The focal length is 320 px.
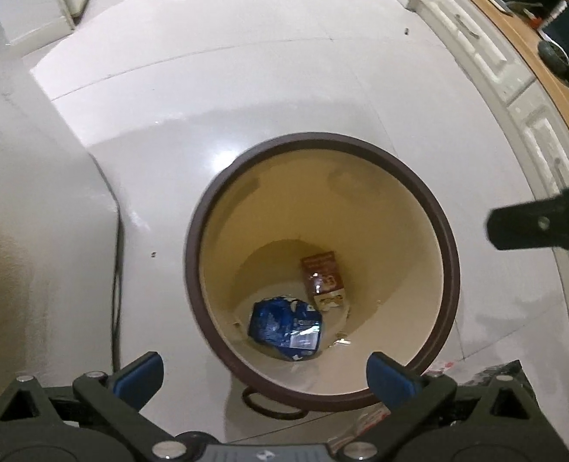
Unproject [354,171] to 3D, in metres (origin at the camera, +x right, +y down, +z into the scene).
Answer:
(0.076, -0.066, 0.346)

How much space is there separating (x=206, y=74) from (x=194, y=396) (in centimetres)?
64.8

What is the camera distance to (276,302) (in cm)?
46.4

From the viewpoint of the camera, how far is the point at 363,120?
66.0 centimetres

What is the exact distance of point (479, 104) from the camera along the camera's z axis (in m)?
0.758

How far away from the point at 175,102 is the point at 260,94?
6.98 inches

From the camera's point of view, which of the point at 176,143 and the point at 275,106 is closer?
the point at 176,143

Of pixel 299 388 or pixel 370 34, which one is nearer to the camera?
pixel 299 388

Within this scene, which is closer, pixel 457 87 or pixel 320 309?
pixel 320 309

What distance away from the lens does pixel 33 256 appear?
245 millimetres

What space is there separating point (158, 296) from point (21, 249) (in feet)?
0.937

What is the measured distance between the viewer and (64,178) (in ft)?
1.076

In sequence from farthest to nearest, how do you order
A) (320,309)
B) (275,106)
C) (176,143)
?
1. (275,106)
2. (176,143)
3. (320,309)

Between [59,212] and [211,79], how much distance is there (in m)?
0.470

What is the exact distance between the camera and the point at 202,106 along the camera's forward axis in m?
0.620

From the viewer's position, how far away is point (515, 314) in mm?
569

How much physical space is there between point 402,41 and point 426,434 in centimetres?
100.9

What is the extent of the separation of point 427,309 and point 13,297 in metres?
0.397

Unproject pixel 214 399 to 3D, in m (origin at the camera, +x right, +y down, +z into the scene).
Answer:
(-0.109, 0.262, 0.451)

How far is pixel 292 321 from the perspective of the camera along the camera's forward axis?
457 mm

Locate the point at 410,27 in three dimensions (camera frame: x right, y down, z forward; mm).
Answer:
(406, -669, 835)

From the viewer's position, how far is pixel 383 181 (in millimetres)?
334

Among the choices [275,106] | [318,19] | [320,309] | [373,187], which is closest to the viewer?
[373,187]
